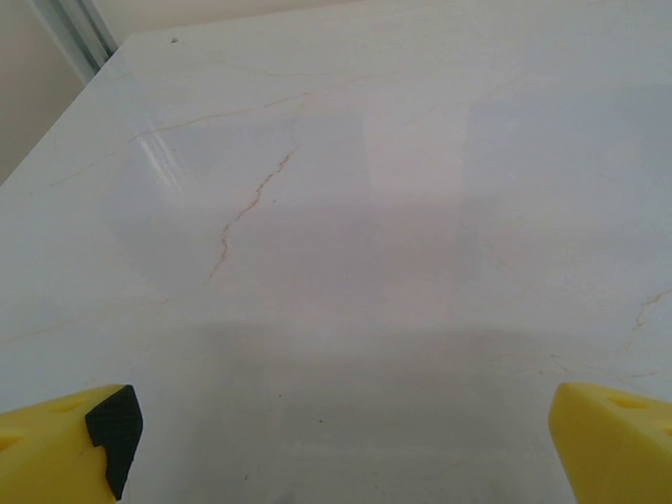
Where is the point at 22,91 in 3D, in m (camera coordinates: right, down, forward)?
(-0.280, -0.142, 0.364)

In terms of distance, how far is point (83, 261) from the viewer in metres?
0.220

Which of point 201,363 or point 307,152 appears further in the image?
point 307,152

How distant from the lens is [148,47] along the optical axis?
0.390 m

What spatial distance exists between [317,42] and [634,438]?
1.128 feet

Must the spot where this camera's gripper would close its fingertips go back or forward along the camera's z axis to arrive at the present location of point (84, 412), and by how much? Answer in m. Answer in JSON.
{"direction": "back", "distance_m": 0.017}

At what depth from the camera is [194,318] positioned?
18.5cm

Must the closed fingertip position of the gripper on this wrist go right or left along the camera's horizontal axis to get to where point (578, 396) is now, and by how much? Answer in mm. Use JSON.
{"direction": "right", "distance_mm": 48}

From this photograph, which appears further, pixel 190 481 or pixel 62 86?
pixel 62 86

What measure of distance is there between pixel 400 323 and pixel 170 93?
0.885ft

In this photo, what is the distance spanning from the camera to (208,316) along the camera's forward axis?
0.185 meters

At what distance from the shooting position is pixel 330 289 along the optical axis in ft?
0.601

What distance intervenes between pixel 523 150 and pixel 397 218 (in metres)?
0.081

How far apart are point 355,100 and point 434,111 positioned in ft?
0.178

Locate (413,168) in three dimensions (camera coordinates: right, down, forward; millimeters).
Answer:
(41, -45, 224)

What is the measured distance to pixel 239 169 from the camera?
0.814 ft

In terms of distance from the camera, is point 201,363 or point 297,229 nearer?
point 201,363

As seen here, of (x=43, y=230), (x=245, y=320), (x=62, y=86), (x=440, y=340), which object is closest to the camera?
(x=440, y=340)

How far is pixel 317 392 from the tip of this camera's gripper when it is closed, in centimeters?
6.5

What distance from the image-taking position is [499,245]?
0.183 metres

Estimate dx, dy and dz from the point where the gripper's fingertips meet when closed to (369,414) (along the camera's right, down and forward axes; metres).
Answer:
(0.010, 0.023, 0.054)

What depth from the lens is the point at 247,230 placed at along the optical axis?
0.705 ft

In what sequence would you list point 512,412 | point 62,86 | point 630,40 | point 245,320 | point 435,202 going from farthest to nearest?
1. point 62,86
2. point 630,40
3. point 435,202
4. point 245,320
5. point 512,412

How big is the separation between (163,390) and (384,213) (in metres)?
0.127

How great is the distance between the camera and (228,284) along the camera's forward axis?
19.5 cm

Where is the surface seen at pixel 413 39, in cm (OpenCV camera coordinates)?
(5.9, -16.2, 31.4)

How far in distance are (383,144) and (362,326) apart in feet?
0.389
